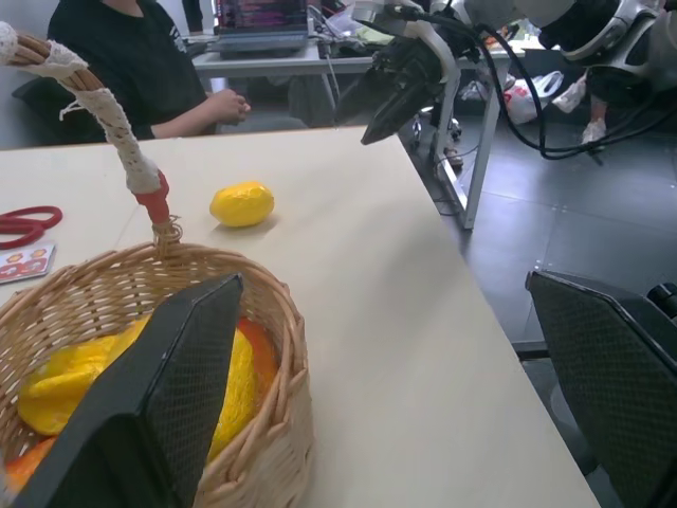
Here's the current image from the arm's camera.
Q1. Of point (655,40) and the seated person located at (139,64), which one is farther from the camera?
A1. The seated person located at (139,64) is the more distant one.

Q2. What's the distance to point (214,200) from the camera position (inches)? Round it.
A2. Depth: 20 inches.

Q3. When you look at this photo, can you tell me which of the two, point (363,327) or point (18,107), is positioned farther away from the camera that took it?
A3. Point (18,107) lies farther out.

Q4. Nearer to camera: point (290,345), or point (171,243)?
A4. That's point (290,345).

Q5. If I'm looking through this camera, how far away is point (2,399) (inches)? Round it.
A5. I'd estimate 10 inches.

